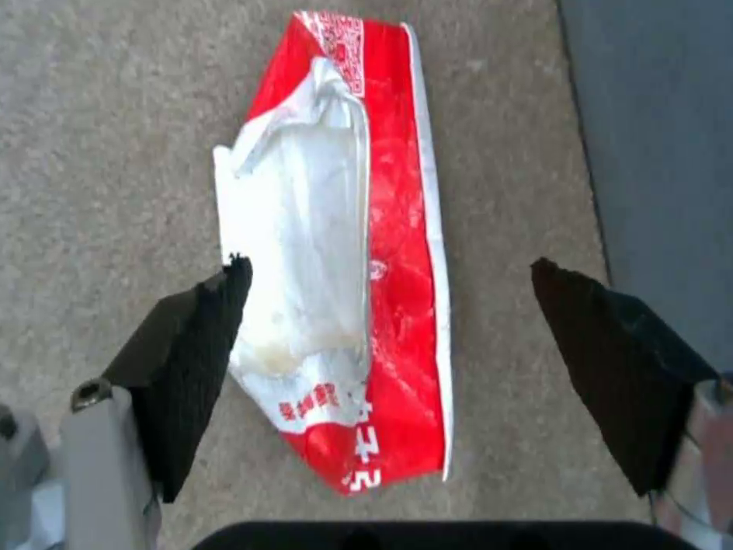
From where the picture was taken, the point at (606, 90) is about 21.0 cm away.
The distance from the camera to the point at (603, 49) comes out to 20.6 cm.
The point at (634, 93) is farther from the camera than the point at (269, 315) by 3.8 cm.
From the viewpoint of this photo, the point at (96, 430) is 6.6 cm away.
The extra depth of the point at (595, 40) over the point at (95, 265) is 5.7 cm.
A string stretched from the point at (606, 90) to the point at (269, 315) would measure 20.4 cm.
